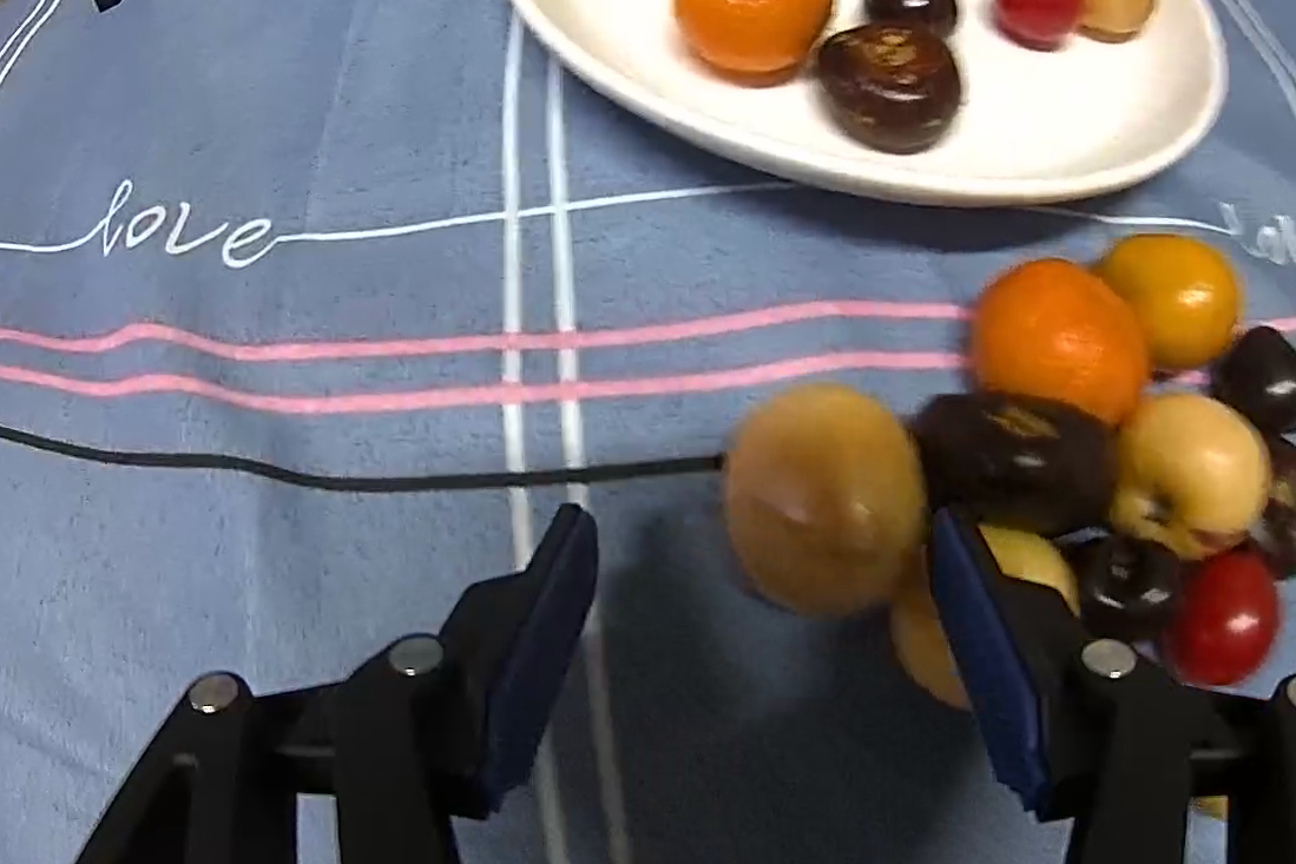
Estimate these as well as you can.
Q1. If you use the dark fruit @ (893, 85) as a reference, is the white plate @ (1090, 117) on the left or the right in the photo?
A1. Right.

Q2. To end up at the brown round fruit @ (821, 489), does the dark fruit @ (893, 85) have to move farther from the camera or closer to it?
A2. Closer.

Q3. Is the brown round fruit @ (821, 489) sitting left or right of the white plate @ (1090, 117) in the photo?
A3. Left.

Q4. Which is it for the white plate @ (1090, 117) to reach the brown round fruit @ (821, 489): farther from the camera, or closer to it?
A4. Closer.

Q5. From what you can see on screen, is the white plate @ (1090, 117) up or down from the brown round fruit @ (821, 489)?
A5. Up.

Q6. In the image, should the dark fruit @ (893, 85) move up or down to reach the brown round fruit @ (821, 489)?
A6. Down.

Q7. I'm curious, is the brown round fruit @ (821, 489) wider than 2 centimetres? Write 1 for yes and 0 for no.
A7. 1

